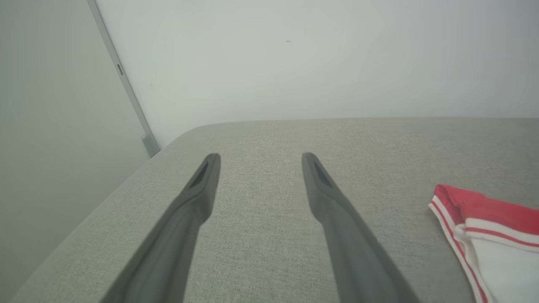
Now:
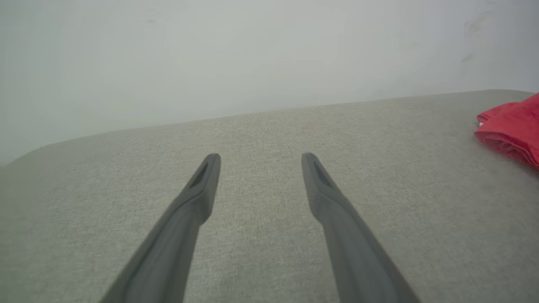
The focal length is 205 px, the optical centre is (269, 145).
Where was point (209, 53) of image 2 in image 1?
[327, 65]
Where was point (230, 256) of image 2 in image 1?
[368, 201]
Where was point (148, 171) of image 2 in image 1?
[294, 146]
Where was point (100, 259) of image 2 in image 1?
[282, 188]
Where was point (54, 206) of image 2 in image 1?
[240, 159]
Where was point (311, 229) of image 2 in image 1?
[427, 196]
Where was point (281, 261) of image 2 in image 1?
[405, 209]
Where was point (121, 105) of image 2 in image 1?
[251, 102]
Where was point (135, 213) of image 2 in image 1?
[295, 169]
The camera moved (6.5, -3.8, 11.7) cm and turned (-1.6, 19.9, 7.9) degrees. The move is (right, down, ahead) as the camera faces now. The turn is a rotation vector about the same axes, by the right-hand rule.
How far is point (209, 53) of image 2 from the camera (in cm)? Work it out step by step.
Same point in image 1: (327, 65)
Lens distortion: small
With the camera's turn undone = (327, 65) rotated by (1.6, -19.9, -7.9) degrees = (243, 58)
Shift in x = 243 - 209 = 34 px
Pixels from centre = 243 - 269 = -26 px
Depth = (focal length * move right - pixels from centre * move ahead) / shift = (205 * 6.5 - (-26) * 11.7) / 34 = (1332.5 - (-304.2)) / 34 = 1636.7 / 34 = 48.1 cm
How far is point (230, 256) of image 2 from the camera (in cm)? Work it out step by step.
Same point in image 1: (368, 201)
Lens distortion: small
With the camera's turn undone = (368, 201) rotated by (1.6, -19.9, -7.9) degrees = (295, 182)
Shift in y = 182 - 256 = -74 px
Pixels from centre = 182 - 145 = 37 px
Depth = (focal length * move down - pixels from centre * move ahead) / shift = (205 * (-3.8) - 37 * 11.7) / (-74) = (-779 - 432.9) / (-74) = -1211.9 / (-74) = 16.4 cm
